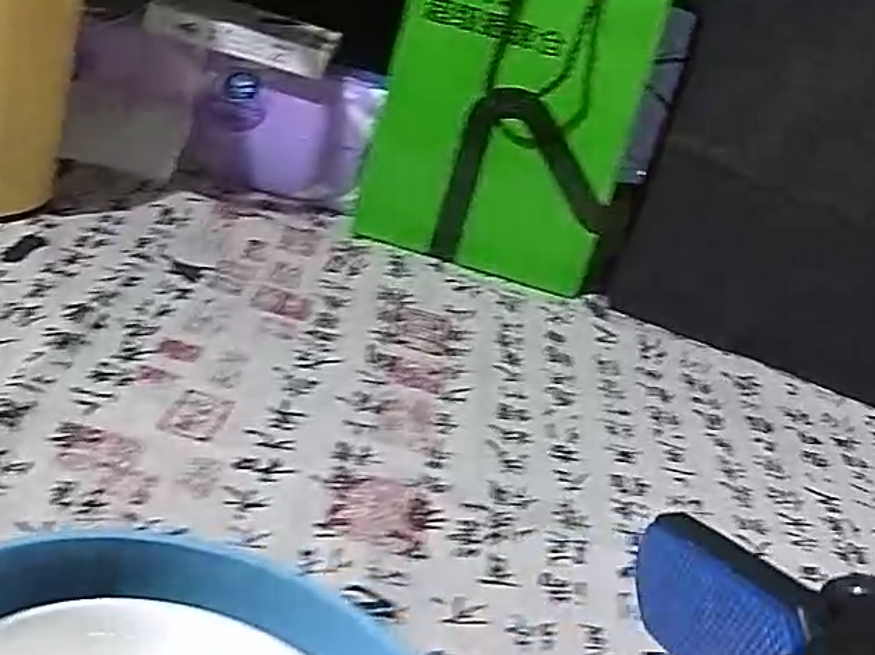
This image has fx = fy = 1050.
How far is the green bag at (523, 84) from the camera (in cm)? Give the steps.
True span ≈ 17.9 cm
Endpoints: (391, 49), (637, 114)
Span in pixels = √((637 − 391)² + (114 − 49)²) = 254 px
Distance = focal length × true span / span in pixels = 1050 × 17.9 / 254 = 74.0 cm
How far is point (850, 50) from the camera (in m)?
0.649
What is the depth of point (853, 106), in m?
0.656
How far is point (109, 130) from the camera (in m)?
0.730
